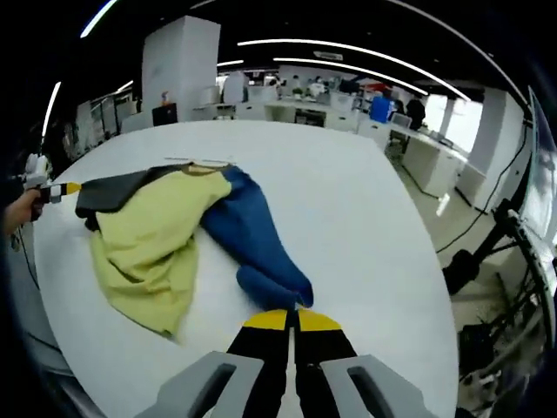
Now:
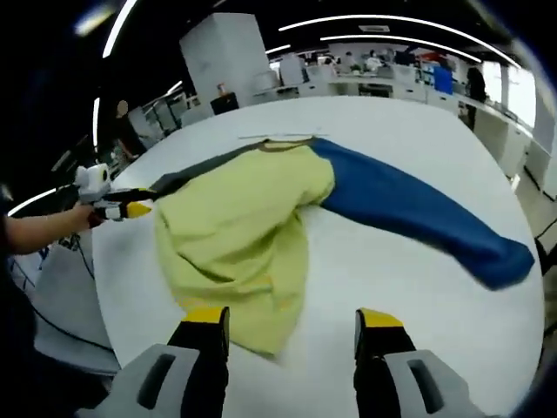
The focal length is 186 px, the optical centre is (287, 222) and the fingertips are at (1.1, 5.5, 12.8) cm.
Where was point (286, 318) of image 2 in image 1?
[179, 308]
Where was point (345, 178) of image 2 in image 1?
[234, 207]
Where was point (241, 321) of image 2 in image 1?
[148, 311]
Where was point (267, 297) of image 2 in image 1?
[167, 293]
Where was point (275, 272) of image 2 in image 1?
[172, 275]
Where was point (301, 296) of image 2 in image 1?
[190, 292]
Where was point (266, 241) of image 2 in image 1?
[169, 254]
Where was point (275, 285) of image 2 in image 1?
[172, 284]
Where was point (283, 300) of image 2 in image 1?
[178, 295]
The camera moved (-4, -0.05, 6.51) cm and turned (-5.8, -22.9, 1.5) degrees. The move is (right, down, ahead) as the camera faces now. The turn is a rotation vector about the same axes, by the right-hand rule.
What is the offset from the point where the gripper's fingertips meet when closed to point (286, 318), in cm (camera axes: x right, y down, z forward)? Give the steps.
Same point in image 1: (179, 308)
Lens distortion: too large to triangulate
Estimated depth ~ 13.4 cm
Right of the camera ~ -0.1 cm
Down from the camera ~ 7.6 cm
Offset = (right, down, depth) - fingertips = (-0.1, 7.6, 13.4) - (1.1, 5.5, 12.8) = (-1.2, 2.1, 0.6) cm
Is that point where the fingertips would close? no
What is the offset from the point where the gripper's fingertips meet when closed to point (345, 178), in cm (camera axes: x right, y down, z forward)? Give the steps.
Same point in image 1: (234, 207)
Lens distortion: too large to triangulate
Estimated depth ~ 23.3 cm
Right of the camera ~ 7.7 cm
Down from the camera ~ -5.8 cm
Offset = (right, down, depth) - fingertips = (7.7, -5.8, 23.3) - (1.1, 5.5, 12.8) = (6.6, -11.3, 10.5) cm
Is that point where the fingertips would close? no
